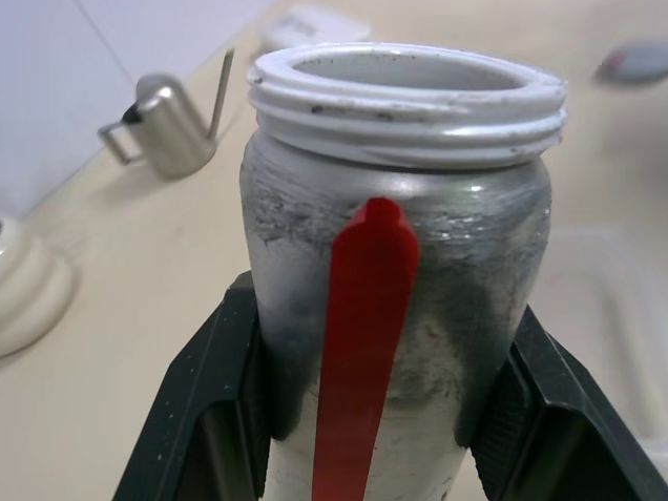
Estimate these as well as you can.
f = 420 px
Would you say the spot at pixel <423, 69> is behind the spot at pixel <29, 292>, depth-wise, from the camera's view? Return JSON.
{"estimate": false}

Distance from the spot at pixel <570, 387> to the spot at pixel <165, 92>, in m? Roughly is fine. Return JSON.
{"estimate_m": 0.44}

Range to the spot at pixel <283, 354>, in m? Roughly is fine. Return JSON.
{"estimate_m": 0.06}

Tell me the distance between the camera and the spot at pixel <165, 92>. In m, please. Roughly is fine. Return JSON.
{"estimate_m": 0.41}

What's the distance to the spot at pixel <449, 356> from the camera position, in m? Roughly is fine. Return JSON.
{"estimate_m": 0.06}

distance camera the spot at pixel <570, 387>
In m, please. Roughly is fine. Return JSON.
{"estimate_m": 0.06}

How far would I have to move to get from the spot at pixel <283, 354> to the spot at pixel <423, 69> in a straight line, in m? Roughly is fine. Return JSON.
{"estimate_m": 0.05}

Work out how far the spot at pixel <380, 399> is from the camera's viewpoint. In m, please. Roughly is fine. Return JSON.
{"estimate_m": 0.06}

